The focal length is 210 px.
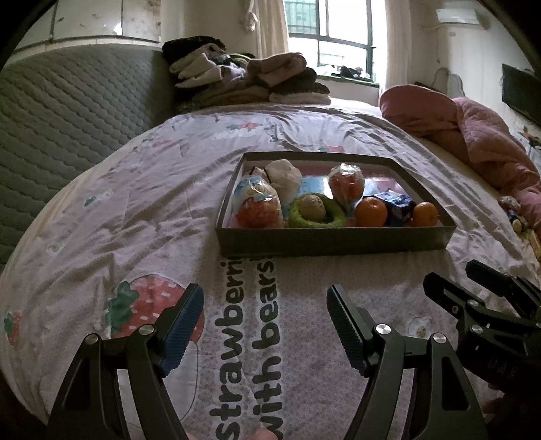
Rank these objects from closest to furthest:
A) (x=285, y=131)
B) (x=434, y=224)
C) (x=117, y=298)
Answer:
(x=117, y=298) < (x=434, y=224) < (x=285, y=131)

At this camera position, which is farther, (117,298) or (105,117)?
(105,117)

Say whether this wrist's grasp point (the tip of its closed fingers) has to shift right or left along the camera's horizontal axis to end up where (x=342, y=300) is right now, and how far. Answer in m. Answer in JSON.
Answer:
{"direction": "right", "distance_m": 0.038}

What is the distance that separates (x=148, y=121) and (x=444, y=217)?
119.7cm

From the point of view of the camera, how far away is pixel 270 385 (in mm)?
119

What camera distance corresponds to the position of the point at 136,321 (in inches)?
5.93

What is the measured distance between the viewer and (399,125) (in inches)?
26.81

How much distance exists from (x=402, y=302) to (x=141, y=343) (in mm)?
201

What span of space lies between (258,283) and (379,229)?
13.1 cm

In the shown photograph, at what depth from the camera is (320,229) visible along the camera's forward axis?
7.61 inches

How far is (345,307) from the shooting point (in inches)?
3.61

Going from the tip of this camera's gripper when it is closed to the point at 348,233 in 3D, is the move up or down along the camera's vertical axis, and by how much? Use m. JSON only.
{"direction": "up", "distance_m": 0.033}

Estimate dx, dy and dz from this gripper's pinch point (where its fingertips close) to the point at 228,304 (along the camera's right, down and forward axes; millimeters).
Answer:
(-34, 28, 41)

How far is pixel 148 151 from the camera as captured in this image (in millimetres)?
494

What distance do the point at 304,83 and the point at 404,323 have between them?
1300 mm

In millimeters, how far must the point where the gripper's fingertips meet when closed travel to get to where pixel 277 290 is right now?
54

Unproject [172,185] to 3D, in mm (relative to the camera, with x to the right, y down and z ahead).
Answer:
(-166, -82, 336)

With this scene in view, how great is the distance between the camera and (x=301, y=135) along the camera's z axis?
522mm

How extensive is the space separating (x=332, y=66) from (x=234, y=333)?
3.243 metres

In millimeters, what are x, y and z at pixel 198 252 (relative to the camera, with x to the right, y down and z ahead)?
(-76, 22, 222)

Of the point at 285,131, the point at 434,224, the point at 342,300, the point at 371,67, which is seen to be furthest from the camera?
the point at 371,67

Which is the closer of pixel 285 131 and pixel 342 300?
pixel 342 300

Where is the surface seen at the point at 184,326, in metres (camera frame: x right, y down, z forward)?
(-0.038, 0.044, 0.085)

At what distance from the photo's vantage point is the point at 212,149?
0.455 m

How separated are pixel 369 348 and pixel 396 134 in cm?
74.8

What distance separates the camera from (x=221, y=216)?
225 mm

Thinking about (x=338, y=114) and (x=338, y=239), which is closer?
(x=338, y=239)
